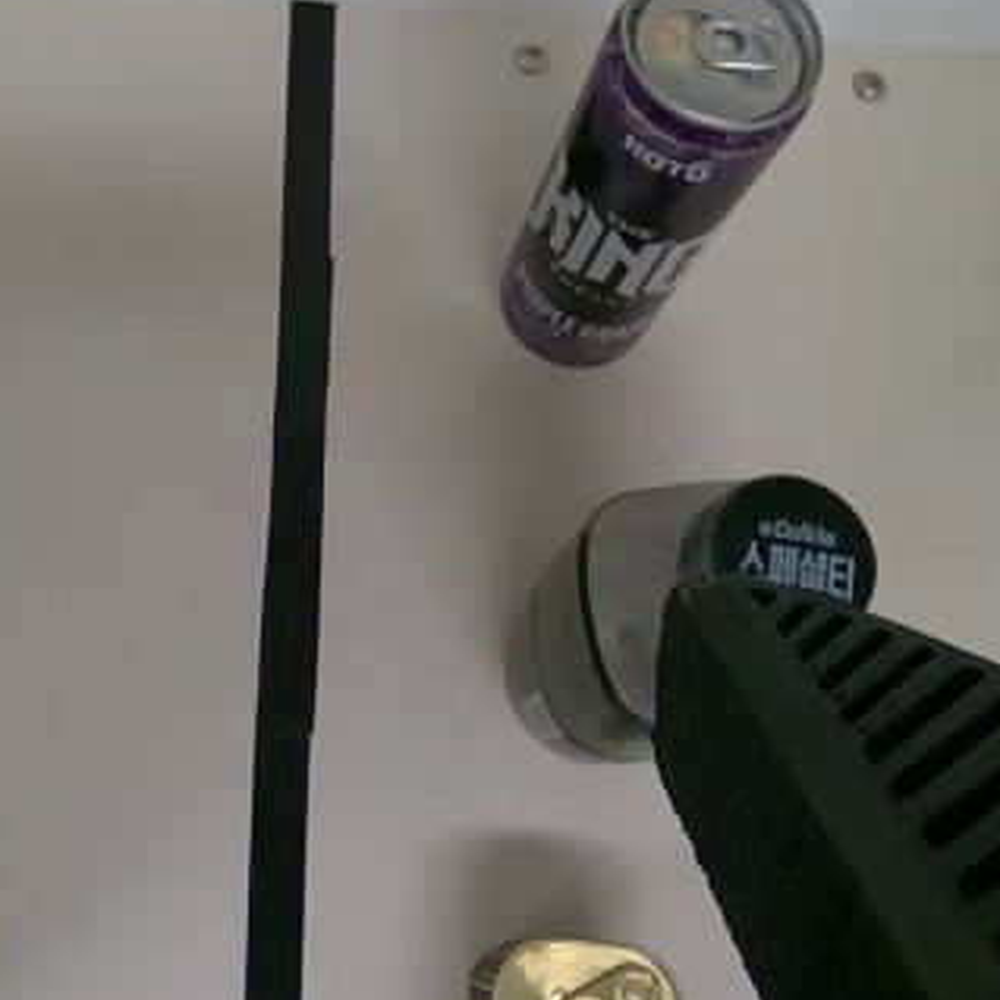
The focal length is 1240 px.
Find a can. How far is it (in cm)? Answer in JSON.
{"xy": [705, 73], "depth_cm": 32.1}
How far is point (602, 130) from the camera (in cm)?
34.1
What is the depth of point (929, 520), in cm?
45.4
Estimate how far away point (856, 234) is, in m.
0.48
